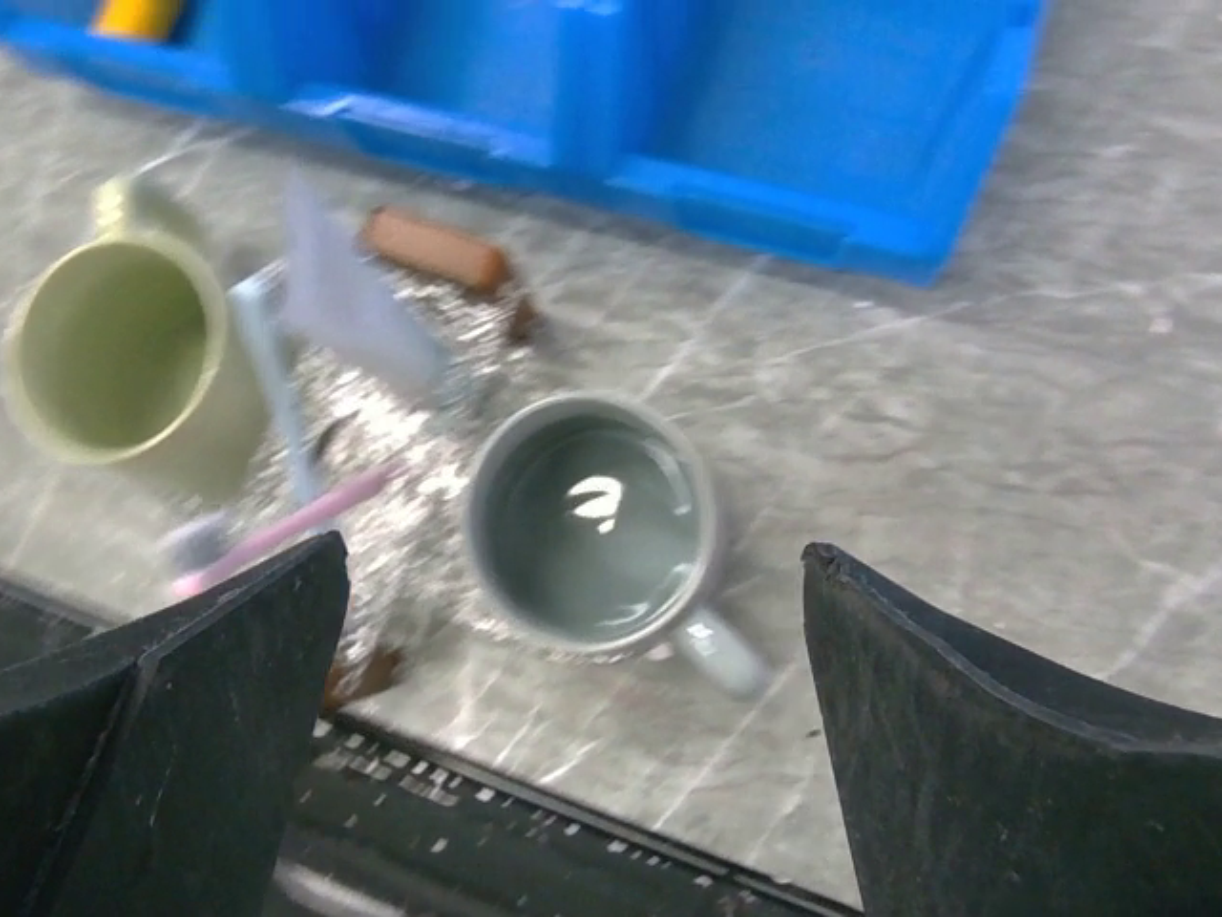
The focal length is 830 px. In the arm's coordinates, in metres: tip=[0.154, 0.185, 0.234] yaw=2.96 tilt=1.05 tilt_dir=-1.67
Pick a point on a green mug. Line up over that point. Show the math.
Green mug: at (130, 383)
Spot straight below the gripper: (662, 582)
Offset right in the picture ≈ -0.246 m
Offset up in the picture ≈ 0.093 m
Picture right, in the arm's axes = (cos(yaw), sin(yaw)) = (cos(2.96), sin(2.96)) = (-0.984, 0.181)
Picture up, in the arm's axes = (-sin(yaw), cos(yaw)) = (-0.181, -0.984)
Move = offset right × picture right + offset up × picture up = -0.246 × (-0.984, 0.181) + 0.093 × (-0.181, -0.984) = (0.225, -0.136) m
Target = tip + move = (0.154, 0.185) + (0.225, -0.136) = (0.379, 0.049) m
Length of the move = √(0.225² + (-0.136)²) = 0.263 m
Lined up before the move (within 0.02 m)? 0.263 ≥ 0.02, so no
